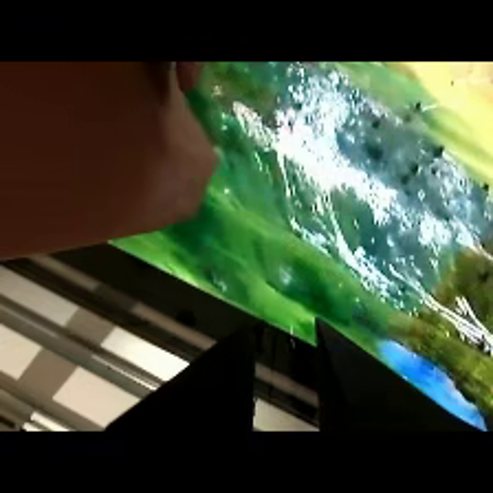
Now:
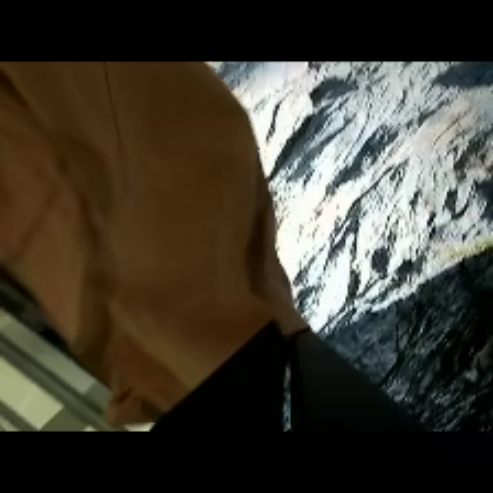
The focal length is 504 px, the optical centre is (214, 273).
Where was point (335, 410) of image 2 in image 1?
on the gripper
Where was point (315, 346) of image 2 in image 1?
on the gripper
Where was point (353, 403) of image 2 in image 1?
on the gripper
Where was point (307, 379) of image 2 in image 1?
on the gripper
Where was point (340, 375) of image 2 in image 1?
on the gripper
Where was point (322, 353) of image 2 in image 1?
on the gripper
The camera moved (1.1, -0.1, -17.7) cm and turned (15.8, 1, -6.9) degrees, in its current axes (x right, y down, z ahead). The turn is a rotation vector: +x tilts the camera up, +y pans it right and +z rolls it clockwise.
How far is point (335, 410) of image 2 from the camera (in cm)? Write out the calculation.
Same point in image 1: it moves with the camera, so can't triangulate
Estimated depth ≈ 10.6 cm
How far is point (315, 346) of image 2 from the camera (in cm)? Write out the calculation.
Same point in image 1: it moves with the camera, so can't triangulate
Estimated depth ≈ 14.3 cm
